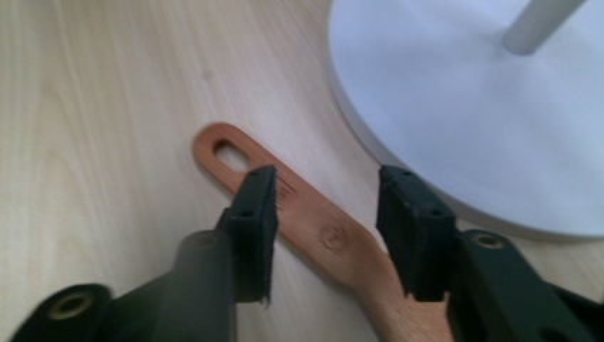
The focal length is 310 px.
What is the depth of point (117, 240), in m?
0.129
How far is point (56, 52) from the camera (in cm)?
16.7
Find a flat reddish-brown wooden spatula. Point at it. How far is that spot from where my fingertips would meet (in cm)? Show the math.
Where the fingertips would meet: at (325, 193), depth ≈ 11.2 cm
Flat reddish-brown wooden spatula: at (314, 220), depth ≈ 12.8 cm
Forward = object depth − fingertip depth = 12.8 − 11.2 = 1.6 cm
Right of the fingertips ≈ -0.3 cm
Down from the fingertips ≈ 1.2 cm
Straight-line distance = √(forward² + right² + down²) = √(1.6² + (-0.3)² + 1.2²) = 2.0 cm
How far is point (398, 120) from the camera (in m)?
0.143
